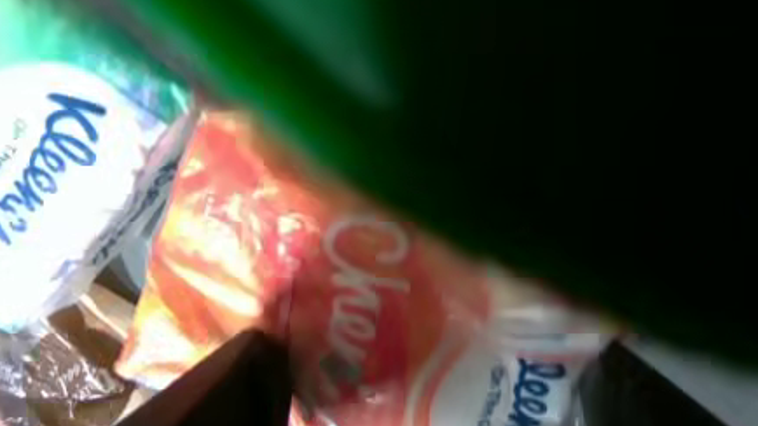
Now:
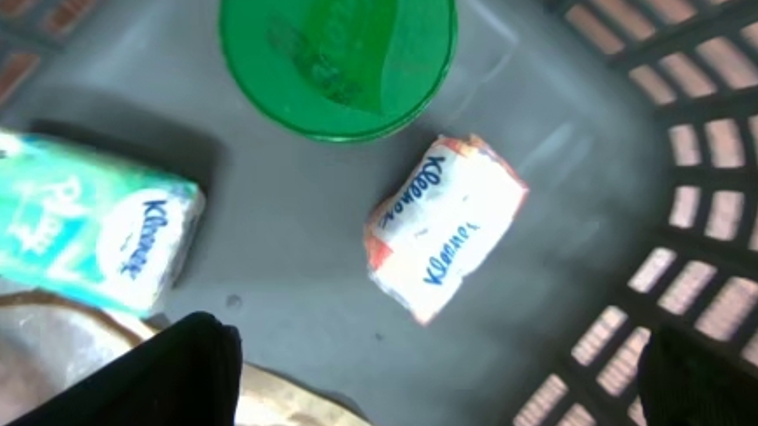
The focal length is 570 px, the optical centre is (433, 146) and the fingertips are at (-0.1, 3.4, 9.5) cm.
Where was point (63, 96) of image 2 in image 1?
out of view
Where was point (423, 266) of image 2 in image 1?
out of view
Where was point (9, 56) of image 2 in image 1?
out of view
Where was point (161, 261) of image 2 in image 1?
[65, 240]
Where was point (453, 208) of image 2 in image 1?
out of view
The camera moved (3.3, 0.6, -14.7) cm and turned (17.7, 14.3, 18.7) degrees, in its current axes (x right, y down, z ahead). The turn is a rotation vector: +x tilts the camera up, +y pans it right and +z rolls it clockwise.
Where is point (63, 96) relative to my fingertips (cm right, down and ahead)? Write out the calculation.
Same point in image 1: out of view, so can't triangulate
Depth: about 22.4 cm
Right of the camera: about -14.7 cm
Down from the camera: about -2.0 cm
Offset = (right, down, depth) - fingertips = (-14.7, -2.0, 22.4) - (-0.1, 3.4, 9.5) = (-14.6, -5.4, 12.9) cm
Between the fingers? no
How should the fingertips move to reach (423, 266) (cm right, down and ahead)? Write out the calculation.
Same point in image 1: out of view, so can't triangulate
Depth: about 16.6 cm
Right of the camera = (x - centre x) * depth / focal length = (423 - 433) * 16.6 / 570 = -0.3 cm
Down from the camera = (y - centre y) * depth / focal length = (266 - 146) * 16.6 / 570 = 3.5 cm
Offset = (right, down, depth) - fingertips = (-0.3, 3.5, 16.6) - (-0.1, 3.4, 9.5) = (-0.2, 0.1, 7.1) cm
Between the fingers? no
